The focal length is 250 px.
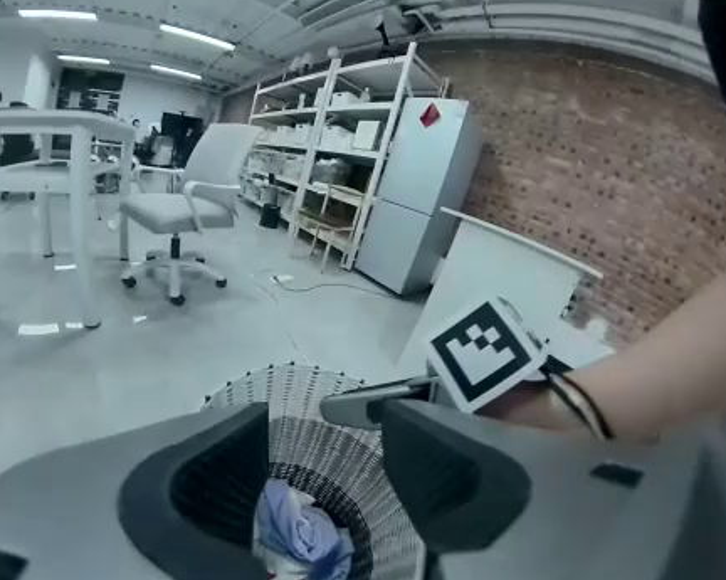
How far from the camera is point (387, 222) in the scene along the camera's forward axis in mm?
2001

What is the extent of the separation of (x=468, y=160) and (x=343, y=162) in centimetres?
122.0

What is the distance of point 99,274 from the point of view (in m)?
0.92

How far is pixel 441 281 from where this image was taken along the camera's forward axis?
3.431 feet

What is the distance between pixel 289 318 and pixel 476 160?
1961 mm

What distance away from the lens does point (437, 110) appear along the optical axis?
1.58 meters

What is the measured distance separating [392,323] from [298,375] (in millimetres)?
1218

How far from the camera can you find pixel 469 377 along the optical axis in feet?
0.57

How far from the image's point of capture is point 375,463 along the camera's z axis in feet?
1.47

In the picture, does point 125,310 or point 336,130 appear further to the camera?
point 336,130

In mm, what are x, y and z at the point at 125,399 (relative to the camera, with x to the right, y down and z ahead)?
(-704, 351, 536)

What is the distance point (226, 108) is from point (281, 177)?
3.84 m

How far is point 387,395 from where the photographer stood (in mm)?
212

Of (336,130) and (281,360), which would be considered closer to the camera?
(281,360)

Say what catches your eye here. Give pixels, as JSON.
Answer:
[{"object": "clothes", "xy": [298, 552]}]

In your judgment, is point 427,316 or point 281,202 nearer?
point 427,316

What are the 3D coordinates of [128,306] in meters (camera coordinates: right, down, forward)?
(-1.045, 0.092, 0.851)

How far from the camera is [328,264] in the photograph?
2.25m
